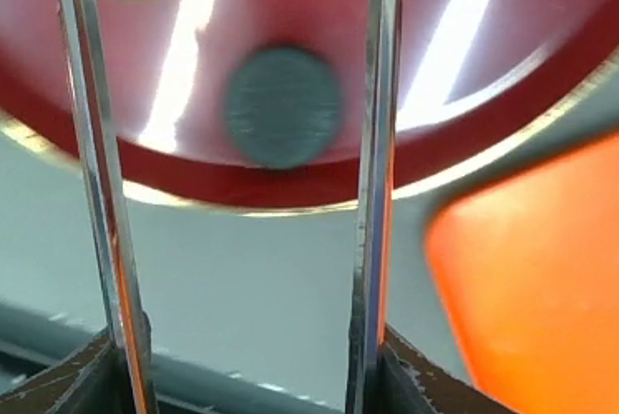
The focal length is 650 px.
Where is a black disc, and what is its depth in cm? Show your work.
Position in the image: (282, 97)
Edges: (283, 47), (283, 168)
Apparent span = 168 - 47 = 121 px
True span: about 4.4 cm
Distance = focal length * true span / apparent span = 650 * 4.4 / 121 = 23.6 cm
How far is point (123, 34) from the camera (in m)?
0.241
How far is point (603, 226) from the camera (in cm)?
26.3
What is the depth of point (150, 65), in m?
0.245
